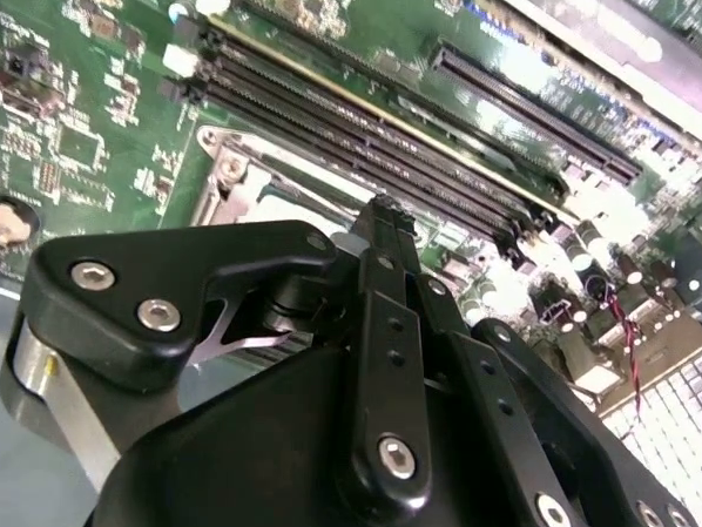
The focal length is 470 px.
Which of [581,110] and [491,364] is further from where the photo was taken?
[581,110]

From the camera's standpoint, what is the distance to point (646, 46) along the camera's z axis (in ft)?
0.296

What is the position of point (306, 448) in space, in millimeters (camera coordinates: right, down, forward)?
(-6, 26, 66)

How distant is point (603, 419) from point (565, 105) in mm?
146

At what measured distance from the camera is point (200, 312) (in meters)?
0.076

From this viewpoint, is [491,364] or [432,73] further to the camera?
[432,73]

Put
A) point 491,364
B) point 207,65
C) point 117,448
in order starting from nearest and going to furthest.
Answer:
point 117,448 → point 491,364 → point 207,65

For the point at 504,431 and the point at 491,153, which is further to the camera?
the point at 491,153

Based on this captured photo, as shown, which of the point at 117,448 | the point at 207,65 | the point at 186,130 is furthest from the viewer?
the point at 186,130

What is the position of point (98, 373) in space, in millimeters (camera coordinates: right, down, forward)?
(-38, 17, 70)

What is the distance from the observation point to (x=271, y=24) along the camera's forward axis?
0.145 meters

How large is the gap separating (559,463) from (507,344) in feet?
0.097

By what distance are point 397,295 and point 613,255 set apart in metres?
0.145

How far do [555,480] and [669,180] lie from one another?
6.33 inches

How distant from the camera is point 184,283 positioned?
0.080 m

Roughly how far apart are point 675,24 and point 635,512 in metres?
0.150

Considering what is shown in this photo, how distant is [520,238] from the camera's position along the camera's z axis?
185mm

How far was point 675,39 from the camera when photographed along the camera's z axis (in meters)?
0.090

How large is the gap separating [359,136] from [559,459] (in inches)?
4.84

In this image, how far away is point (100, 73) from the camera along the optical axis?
0.540ft

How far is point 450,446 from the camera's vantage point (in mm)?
78

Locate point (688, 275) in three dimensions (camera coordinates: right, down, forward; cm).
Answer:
(14.7, 0.5, 20.2)

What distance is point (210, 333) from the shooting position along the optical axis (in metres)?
0.094
